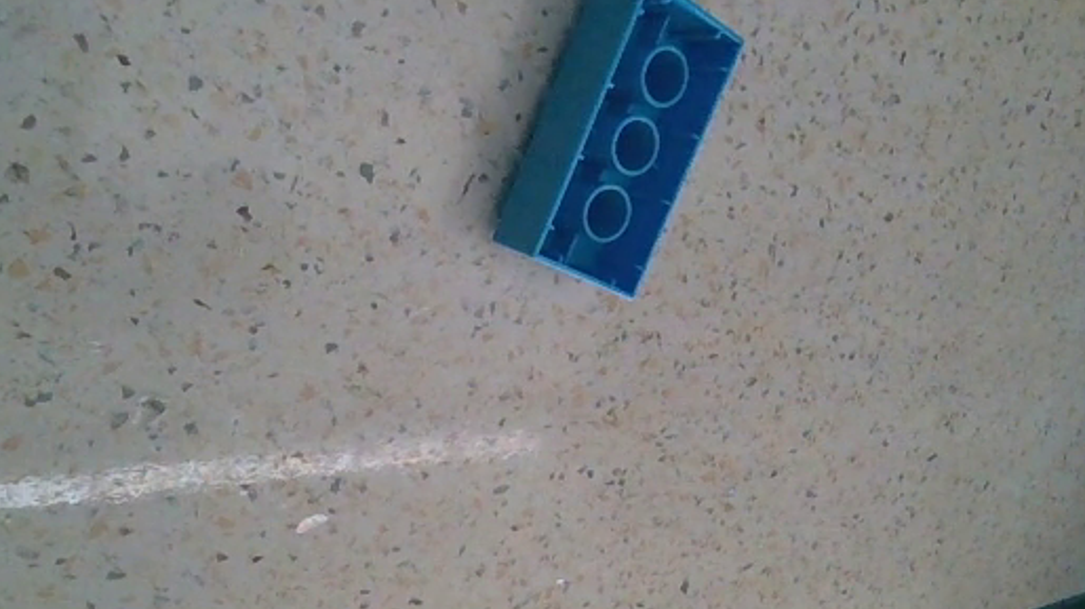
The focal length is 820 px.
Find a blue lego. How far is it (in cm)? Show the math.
Location: (645, 62)
Opposite edges: (546, 96), (692, 157)
Size in the image = √((692 − 546)² + (157 − 96)²) = 158 px
Physical size ≈ 3.6 cm
Distance from the camera = focal length × physical size / size in the image = 820 × 3.6 / 158 = 18.7 cm
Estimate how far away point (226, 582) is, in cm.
19.4
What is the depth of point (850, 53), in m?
0.232
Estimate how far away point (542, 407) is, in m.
0.222
